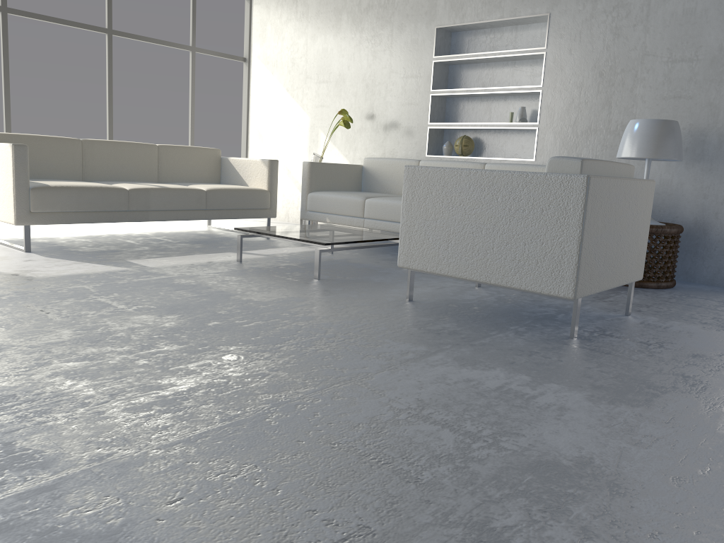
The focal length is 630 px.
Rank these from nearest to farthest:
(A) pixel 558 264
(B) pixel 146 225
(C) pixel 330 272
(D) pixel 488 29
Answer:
(A) pixel 558 264 < (C) pixel 330 272 < (D) pixel 488 29 < (B) pixel 146 225

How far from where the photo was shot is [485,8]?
4547mm

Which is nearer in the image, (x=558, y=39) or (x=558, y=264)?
(x=558, y=264)

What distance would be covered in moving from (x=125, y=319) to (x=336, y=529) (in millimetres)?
1459

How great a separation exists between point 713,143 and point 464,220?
210cm

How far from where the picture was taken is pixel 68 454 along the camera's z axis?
120 cm

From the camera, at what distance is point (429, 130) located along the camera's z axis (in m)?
4.96

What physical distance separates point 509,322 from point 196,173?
3203mm

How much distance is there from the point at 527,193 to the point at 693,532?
1.43m

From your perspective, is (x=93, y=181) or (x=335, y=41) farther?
(x=335, y=41)

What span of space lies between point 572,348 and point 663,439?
0.73 meters

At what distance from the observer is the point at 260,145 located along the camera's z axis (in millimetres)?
6294

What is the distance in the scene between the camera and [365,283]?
10.3 ft

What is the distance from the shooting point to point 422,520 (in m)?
1.05

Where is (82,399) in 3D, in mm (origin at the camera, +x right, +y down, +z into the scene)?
(-658, 300, 1476)

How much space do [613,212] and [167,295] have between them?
180 cm

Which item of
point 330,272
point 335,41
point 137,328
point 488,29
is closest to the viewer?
point 137,328

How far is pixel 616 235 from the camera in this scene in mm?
2422

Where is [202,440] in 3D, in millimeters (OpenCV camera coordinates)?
(-330, 349, 1299)

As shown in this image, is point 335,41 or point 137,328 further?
point 335,41

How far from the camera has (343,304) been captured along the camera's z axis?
2647 millimetres

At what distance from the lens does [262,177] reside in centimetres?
475

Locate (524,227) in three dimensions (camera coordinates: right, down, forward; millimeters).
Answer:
(599, -163, 2313)
